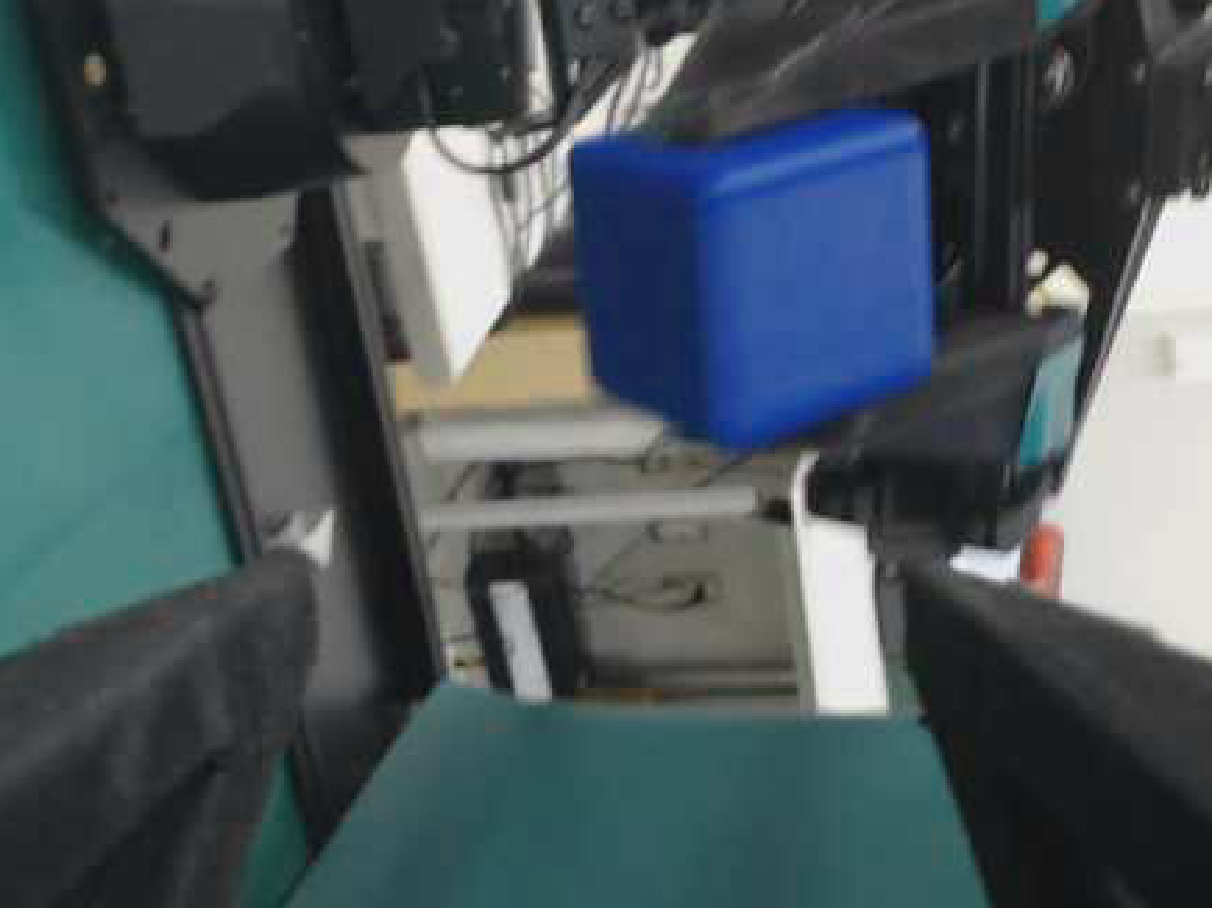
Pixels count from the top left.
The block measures 5.4cm across.
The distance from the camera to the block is 25.5cm.
